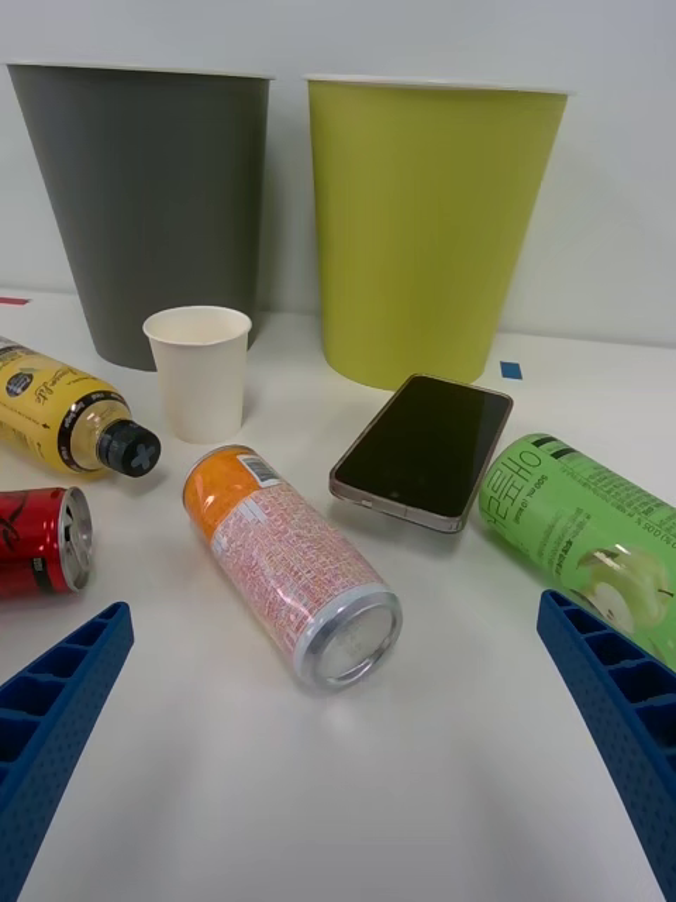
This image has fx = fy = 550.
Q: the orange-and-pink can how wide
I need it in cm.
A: 5.3
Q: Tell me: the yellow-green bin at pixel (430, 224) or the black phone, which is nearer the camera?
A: black phone
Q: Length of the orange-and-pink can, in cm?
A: 13.8
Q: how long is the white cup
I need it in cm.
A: 9.9
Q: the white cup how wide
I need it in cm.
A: 5.9
